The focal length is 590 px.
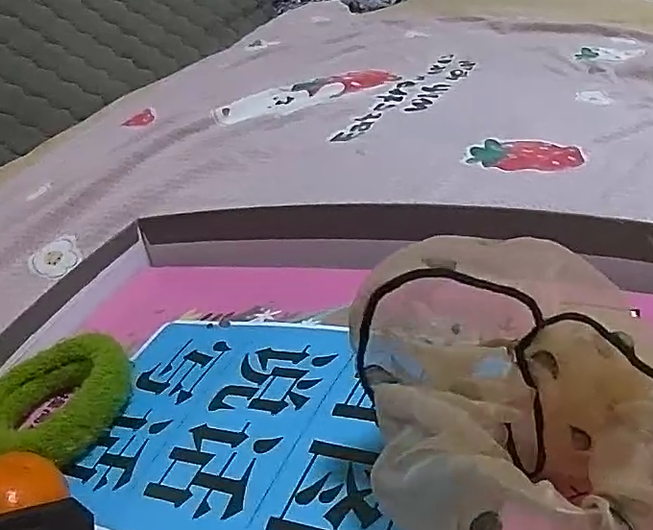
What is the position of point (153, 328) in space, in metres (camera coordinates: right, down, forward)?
(-0.086, 0.026, 0.282)

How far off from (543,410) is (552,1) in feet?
4.225

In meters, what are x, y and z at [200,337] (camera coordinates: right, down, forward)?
(-0.057, 0.030, 0.262)

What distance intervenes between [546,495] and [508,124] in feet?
1.221

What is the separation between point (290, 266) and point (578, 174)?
0.186 metres

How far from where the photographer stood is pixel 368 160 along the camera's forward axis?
409mm

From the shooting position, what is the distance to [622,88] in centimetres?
48.6

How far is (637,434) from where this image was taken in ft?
0.349

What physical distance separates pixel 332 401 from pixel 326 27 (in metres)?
0.841

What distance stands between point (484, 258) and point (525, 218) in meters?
0.110

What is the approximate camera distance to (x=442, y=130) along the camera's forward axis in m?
0.436

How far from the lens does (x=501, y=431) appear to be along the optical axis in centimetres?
12.0

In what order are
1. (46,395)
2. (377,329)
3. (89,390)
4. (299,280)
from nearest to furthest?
(377,329) < (89,390) < (46,395) < (299,280)

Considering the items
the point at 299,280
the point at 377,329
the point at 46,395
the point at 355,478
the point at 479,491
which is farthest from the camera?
the point at 299,280

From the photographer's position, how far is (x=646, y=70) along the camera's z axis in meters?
0.525

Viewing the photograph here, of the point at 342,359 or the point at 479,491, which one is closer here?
the point at 479,491

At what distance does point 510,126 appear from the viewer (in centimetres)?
42.6

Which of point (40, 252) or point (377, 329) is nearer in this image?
point (377, 329)

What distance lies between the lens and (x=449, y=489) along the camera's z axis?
0.375 ft

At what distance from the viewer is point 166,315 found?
11.44 inches

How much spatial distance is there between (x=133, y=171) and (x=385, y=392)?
417 millimetres

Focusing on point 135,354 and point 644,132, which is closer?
point 135,354

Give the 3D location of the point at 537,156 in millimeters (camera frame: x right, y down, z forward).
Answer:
(133, -78, 374)
